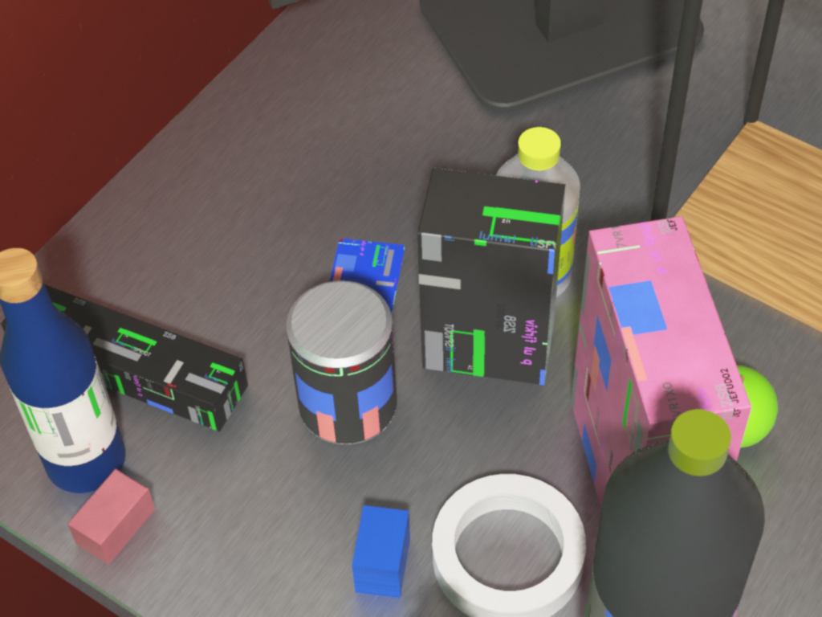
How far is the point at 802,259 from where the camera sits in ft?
4.048

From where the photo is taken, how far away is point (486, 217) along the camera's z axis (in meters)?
1.062

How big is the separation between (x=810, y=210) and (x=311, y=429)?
0.446 metres

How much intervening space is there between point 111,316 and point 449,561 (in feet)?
1.059

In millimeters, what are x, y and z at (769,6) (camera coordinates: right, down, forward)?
(280, -236, 1218)

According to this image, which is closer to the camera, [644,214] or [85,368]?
[85,368]

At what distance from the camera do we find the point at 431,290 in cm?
110.5

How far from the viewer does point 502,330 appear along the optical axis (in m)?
1.129

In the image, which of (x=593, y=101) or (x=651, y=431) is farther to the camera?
(x=593, y=101)

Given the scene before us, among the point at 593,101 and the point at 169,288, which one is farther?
the point at 593,101

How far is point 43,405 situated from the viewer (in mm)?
1037

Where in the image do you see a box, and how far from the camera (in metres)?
(158, 363), 1.152 metres

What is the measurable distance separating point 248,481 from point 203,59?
0.597 m

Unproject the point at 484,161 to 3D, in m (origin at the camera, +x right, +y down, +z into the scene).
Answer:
(0.062, -0.123, 1.310)

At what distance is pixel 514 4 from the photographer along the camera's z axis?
140.7 centimetres

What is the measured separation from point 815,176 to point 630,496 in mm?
545

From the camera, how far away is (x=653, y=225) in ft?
3.287

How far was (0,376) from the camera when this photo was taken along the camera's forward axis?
1.195 meters
